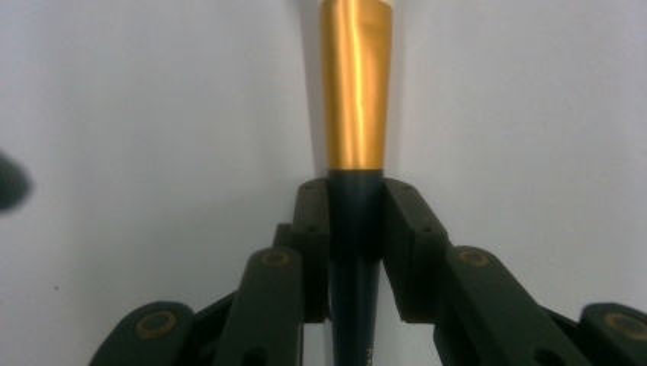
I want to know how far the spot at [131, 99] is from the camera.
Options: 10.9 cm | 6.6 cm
10.9 cm
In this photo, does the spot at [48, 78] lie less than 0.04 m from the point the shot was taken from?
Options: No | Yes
No
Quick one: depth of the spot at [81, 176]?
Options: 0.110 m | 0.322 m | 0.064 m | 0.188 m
0.110 m
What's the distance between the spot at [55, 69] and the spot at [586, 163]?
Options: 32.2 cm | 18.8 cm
18.8 cm
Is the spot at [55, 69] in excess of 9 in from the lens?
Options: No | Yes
No
